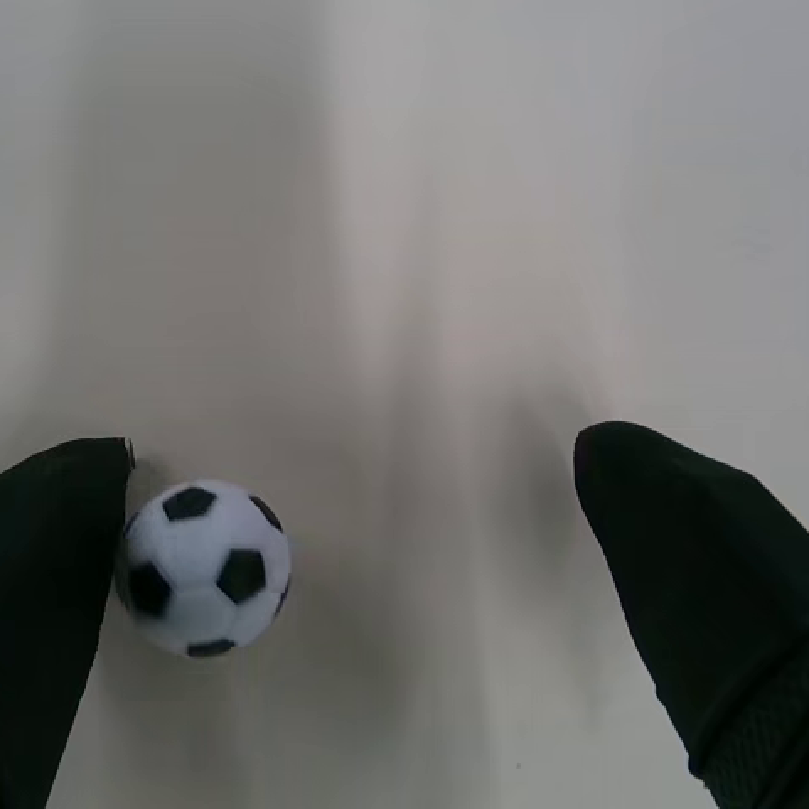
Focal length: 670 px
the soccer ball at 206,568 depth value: 0.084 m
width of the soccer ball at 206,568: 0.023 m
